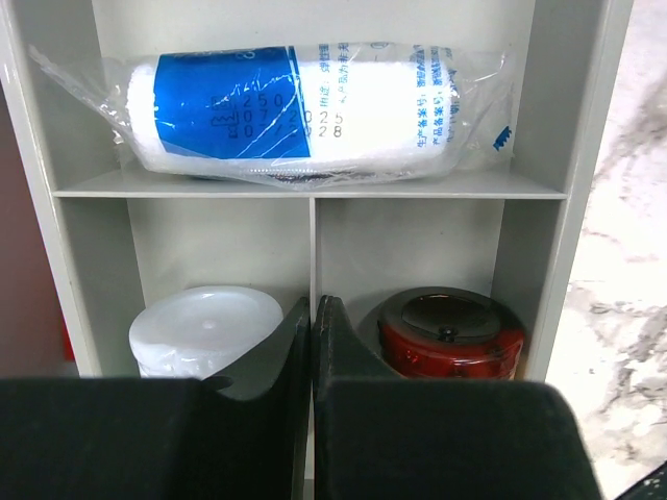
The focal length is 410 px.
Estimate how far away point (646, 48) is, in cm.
27.7
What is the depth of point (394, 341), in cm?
12.4
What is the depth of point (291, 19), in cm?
13.0
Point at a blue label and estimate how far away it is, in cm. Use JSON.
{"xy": [225, 104], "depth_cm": 10.7}
